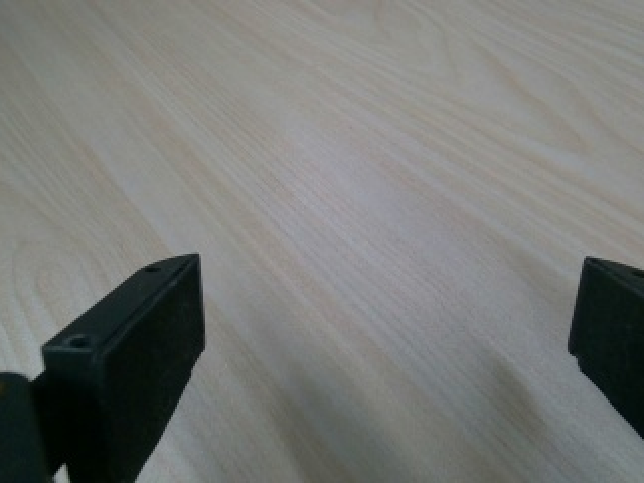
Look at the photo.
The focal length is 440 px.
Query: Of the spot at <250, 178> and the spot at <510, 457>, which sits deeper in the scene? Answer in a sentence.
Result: Between the spot at <250, 178> and the spot at <510, 457>, the more distant from the lens is the spot at <250, 178>.
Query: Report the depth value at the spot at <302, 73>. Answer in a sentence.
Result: The scene depth at the spot at <302, 73> is 7.3 inches.
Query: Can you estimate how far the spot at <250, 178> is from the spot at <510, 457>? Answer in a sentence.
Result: The actual distance between the spot at <510, 457> and the spot at <250, 178> is close to 4.7 inches.
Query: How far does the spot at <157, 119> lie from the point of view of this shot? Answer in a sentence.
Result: In camera coordinates, the spot at <157, 119> has a depth of 7.0 inches.
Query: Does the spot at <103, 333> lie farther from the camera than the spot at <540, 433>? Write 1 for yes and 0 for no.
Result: 0
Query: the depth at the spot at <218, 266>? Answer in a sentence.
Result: From where the picture was taken, the spot at <218, 266> is about 5.6 inches away.
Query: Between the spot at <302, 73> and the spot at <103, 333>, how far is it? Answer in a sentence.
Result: A string stretched from the spot at <103, 333> to the spot at <302, 73> would measure 5.9 inches.
